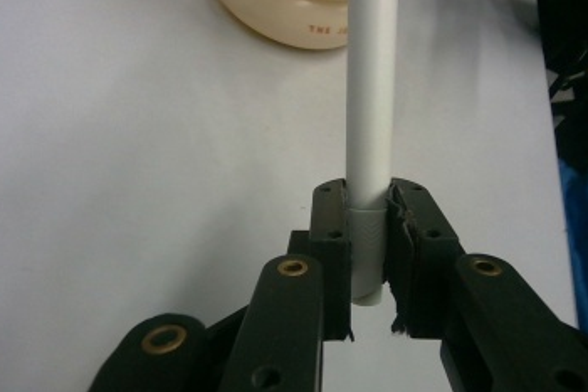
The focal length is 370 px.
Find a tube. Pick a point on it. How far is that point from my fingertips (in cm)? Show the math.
Where the fingertips would meet: at (363, 223), depth ≈ 11.4 cm
Tube: at (368, 105), depth ≈ 8.2 cm
Forward = object depth − fingertip depth = 8.2 − 11.4 = -3.2 cm
Right of the fingertips ≈ -0.2 cm
Down from the fingertips ≈ -2.8 cm
Distance = √(forward² + right² + down²) = √((-3.2)² + (-0.2)² + (-2.8)²) = 4.3 cm
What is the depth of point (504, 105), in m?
0.270
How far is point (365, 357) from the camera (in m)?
0.147
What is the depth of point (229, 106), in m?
0.177
